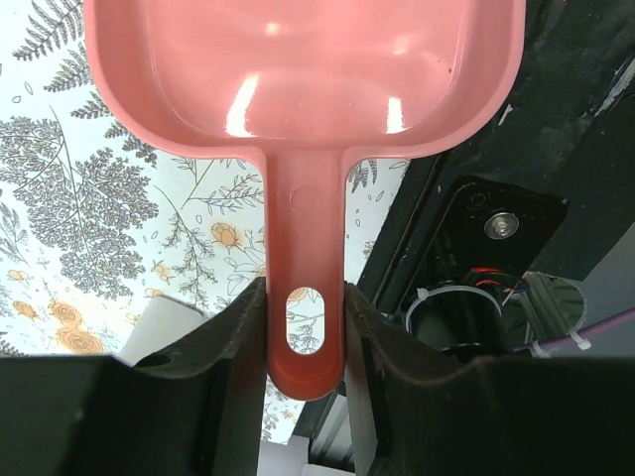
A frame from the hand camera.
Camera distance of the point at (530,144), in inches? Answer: 8.4 inches
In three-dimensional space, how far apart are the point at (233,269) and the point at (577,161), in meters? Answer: 0.229 meters
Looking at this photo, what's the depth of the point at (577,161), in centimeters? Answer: 21.5 centimeters
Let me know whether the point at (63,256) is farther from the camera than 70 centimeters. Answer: No
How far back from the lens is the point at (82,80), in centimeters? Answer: 21.3 centimeters
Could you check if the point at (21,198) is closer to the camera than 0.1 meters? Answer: No
